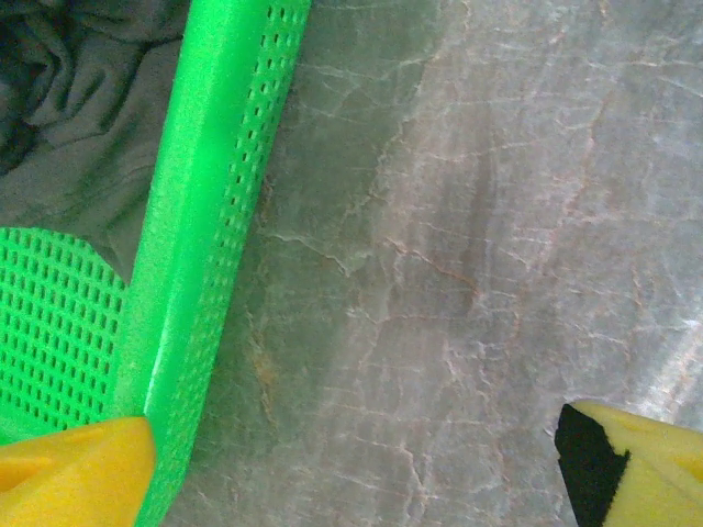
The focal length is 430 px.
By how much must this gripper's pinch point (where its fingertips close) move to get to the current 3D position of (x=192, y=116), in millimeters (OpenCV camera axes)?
(-41, -73, 18)

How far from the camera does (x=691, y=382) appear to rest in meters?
0.153

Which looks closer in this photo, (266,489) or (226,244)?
(226,244)

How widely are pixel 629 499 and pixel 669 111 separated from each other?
0.131 m

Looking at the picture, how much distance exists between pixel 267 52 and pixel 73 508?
12.6 cm

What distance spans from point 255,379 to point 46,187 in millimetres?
122

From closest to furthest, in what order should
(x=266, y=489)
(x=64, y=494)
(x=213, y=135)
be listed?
1. (x=64, y=494)
2. (x=213, y=135)
3. (x=266, y=489)

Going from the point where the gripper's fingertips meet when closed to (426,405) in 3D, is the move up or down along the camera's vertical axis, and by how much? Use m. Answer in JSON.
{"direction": "down", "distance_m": 0.024}

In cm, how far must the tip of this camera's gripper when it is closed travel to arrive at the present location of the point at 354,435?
10.6

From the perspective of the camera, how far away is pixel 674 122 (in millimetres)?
143

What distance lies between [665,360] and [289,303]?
0.477ft

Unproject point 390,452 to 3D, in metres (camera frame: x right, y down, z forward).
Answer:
(0.019, 0.082, 0.188)

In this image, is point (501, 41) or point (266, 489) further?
point (266, 489)

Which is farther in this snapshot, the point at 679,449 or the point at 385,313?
the point at 385,313

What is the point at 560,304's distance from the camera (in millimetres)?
161

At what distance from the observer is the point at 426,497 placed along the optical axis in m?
0.187

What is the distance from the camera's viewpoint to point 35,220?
7.44 inches

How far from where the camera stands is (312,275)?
18.5 cm

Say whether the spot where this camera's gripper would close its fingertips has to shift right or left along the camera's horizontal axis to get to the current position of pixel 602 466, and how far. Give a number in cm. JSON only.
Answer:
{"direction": "right", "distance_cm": 4.5}

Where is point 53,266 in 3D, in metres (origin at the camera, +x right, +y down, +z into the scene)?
(-0.142, 0.001, 0.208)

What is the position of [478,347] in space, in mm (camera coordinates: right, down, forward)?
(52, 33, 171)

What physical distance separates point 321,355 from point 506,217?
96 millimetres

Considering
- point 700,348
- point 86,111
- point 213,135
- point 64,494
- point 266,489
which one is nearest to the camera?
point 64,494

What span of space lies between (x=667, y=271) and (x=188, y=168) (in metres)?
0.161

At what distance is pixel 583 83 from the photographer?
148 millimetres

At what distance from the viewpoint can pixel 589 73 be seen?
147 mm

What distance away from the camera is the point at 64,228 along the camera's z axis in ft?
0.619
